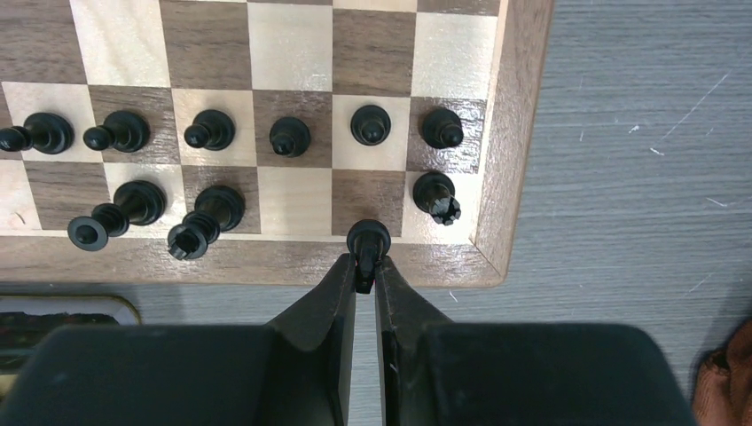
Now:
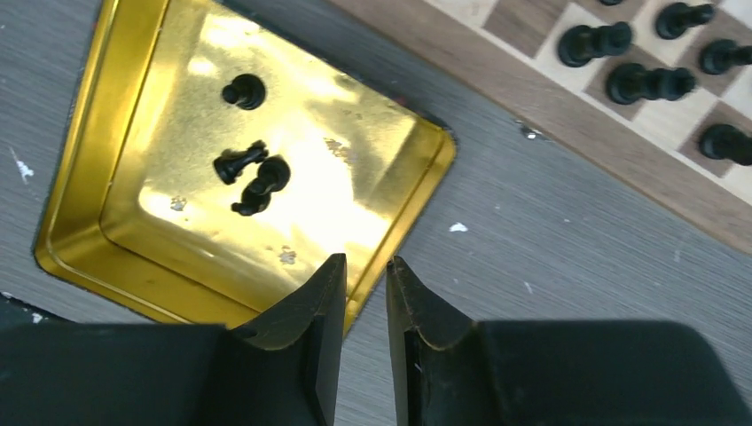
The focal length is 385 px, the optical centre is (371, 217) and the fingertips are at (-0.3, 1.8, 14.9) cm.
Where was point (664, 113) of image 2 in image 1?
[285, 209]
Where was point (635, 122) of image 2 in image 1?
[264, 232]
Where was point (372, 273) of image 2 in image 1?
out of view
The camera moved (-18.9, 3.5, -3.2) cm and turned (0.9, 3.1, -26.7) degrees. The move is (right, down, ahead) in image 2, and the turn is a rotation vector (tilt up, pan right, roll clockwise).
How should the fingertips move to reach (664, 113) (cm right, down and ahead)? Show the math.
Match in image 1: (285, 209)
Lens distortion: small
With the camera's turn undone = (285, 209) rotated by (-0.9, -3.1, 26.7) degrees = (275, 172)
Shift in x = 275 - 664 = -389 px
Pixels from centre = 275 - 371 = -96 px
Depth = (focal length · move right - pixels from centre · move ahead) / shift = (385 · (-18.9) - (-96) · (-3.2)) / (-389) = (-7276.5 - 307.2) / (-389) = -7583.7 / (-389) = 19.5 cm
Right of the camera ≈ 15.1 cm
Down from the camera ≈ -5.4 cm
From the fingertips = (right, down, depth) - fingertips = (15.1, -5.4, 19.5) - (-0.3, 1.8, 14.9) = (15.4, -7.2, 4.6) cm
Between the fingers? no
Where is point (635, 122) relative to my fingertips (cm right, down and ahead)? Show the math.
Match in image 1: (264, 232)
Lens distortion: small
With the camera's turn undone = (264, 232) rotated by (-0.9, -3.1, 26.7) degrees = (245, 183)
Shift in x = 245 - 635 = -390 px
Pixels from centre = 245 - 371 = -126 px
Depth = (focal length · move right - pixels from centre · move ahead) / shift = (385 · (-18.9) - (-126) · (-3.2)) / (-390) = (-7276.5 - 403.2) / (-390) = -7679.7 / (-390) = 19.7 cm
Right of the camera ≈ 13.7 cm
Down from the camera ≈ -4.9 cm
From the fingertips = (right, down, depth) - fingertips = (13.7, -4.9, 19.7) - (-0.3, 1.8, 14.9) = (14.0, -6.7, 4.8) cm
Between the fingers? no
